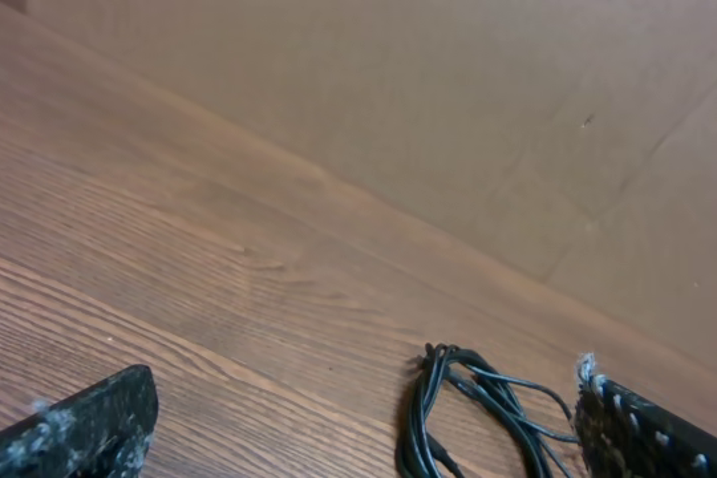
Question: how far do I still have to push forward to be even with the coil at (425,412)
Use centimeters. Tell me briefly.
Answer: I'd say 15 cm.

Question: Up or down in the image to point at the coil at (425,412)? Tell me briefly.
Answer: Go down.

Question: Is the coil at (425,412) leftward or rightward of the gripper? Tell me briefly.
Answer: Pretty sure it's right.

